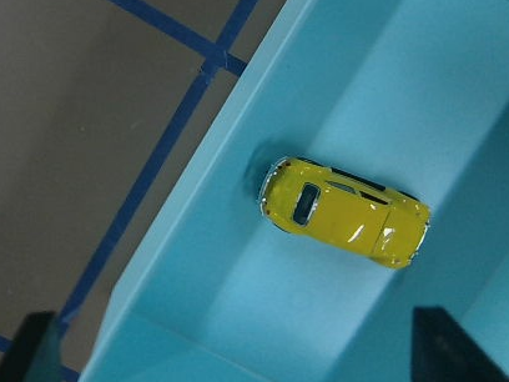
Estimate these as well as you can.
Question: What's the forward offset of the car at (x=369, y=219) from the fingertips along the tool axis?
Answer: 18.2 centimetres.

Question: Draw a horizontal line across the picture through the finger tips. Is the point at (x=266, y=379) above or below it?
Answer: Below.

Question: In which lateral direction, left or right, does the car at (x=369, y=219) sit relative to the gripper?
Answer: Right.

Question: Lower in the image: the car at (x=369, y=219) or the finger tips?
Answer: The finger tips.

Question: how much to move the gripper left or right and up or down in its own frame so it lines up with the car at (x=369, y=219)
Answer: Right by 9.5 centimetres; down by 2.2 centimetres.

